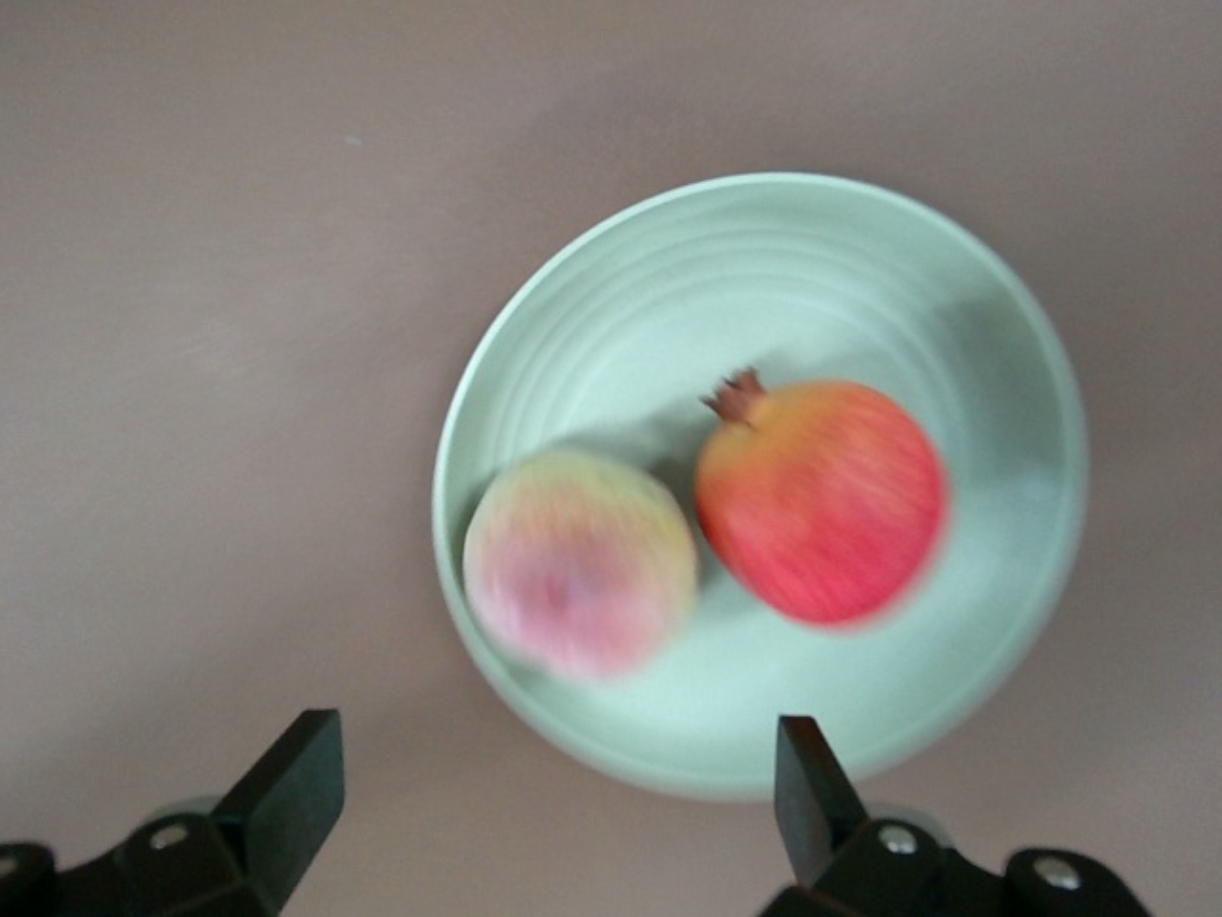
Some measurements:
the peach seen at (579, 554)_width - 7.2 cm.
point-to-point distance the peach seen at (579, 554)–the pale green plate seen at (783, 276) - 12.1 cm.
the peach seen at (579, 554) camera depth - 21.4 cm.
